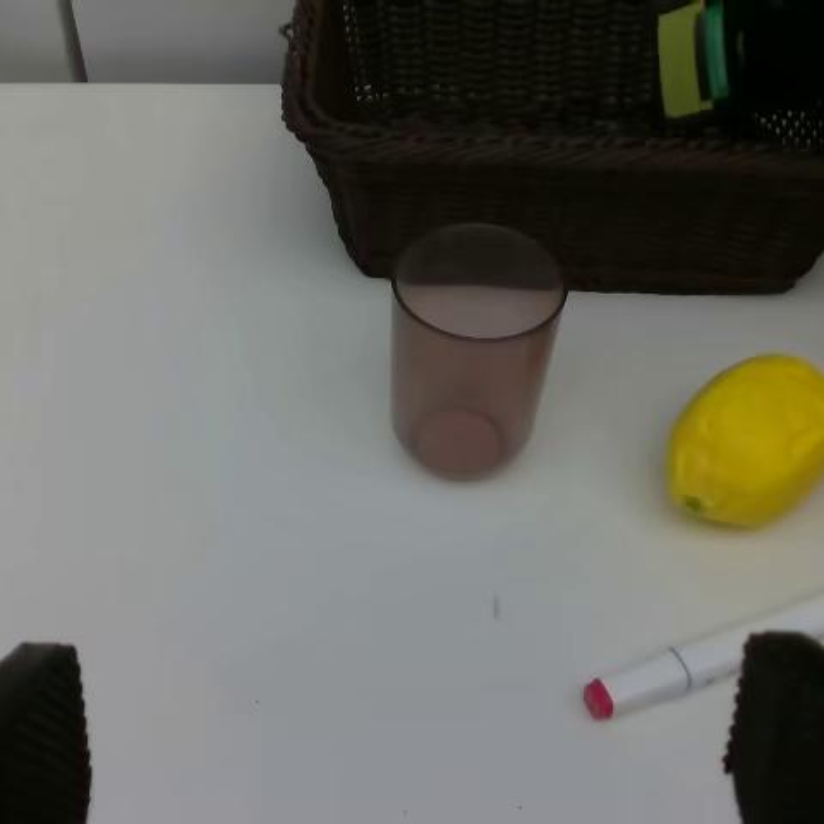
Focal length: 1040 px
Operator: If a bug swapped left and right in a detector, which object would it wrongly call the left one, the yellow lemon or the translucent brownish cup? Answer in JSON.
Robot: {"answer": "the yellow lemon"}
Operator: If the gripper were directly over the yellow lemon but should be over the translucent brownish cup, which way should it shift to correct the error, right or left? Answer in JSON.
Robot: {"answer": "left"}
